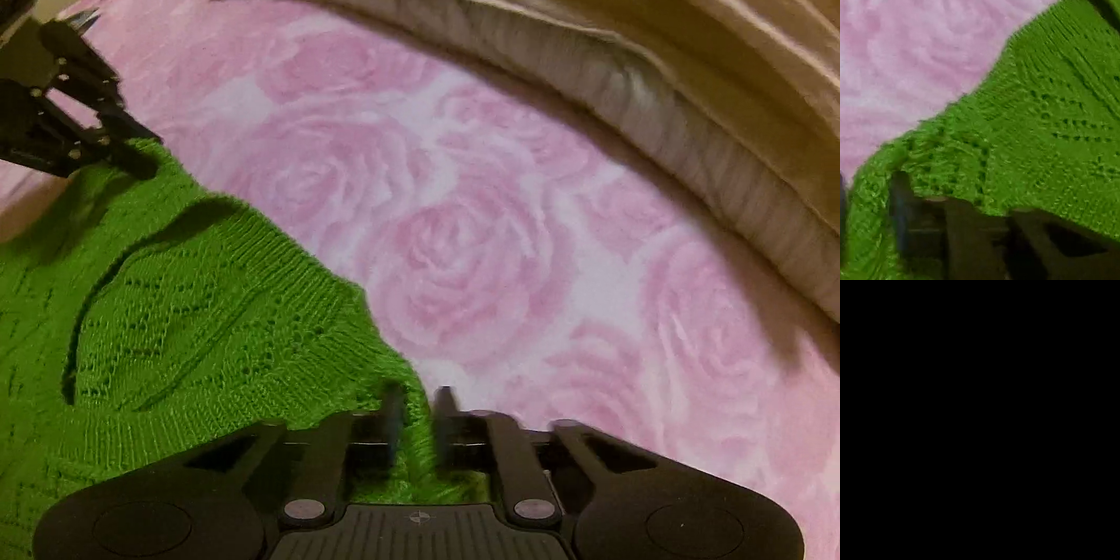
(1) What's the z-distance of the surface at (858, 149) from the camera?
Options: 168 millimeters | 59 millimeters | 100 millimeters
Solution: 168 millimeters
(2) Where along the depth axis is the surface at (1077, 235), counting from the camera?
Options: 149 millimeters | 91 millimeters
Solution: 91 millimeters
(3) What distance is the surface at (1099, 186) from the camera at?
Options: 477 millimeters | 287 millimeters | 173 millimeters | 793 millimeters
Solution: 173 millimeters
